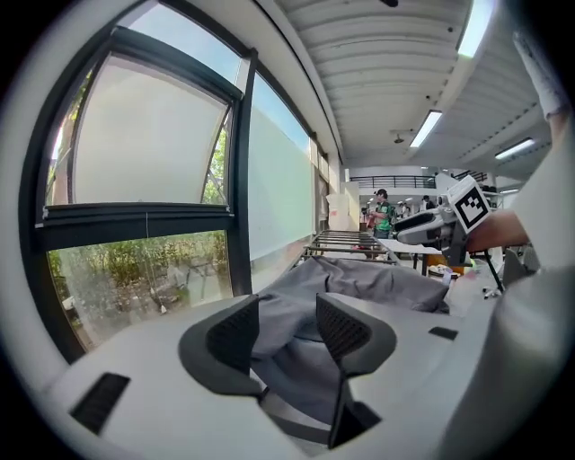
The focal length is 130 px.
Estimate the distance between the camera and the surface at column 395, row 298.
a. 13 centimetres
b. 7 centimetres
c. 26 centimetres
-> c
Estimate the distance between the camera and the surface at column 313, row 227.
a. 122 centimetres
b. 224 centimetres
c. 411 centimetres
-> b
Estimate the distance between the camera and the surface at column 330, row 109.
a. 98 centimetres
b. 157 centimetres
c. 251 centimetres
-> b
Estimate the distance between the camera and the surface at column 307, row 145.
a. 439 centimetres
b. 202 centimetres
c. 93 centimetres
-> b
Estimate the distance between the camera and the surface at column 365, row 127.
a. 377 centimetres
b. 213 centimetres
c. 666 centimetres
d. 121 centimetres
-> b
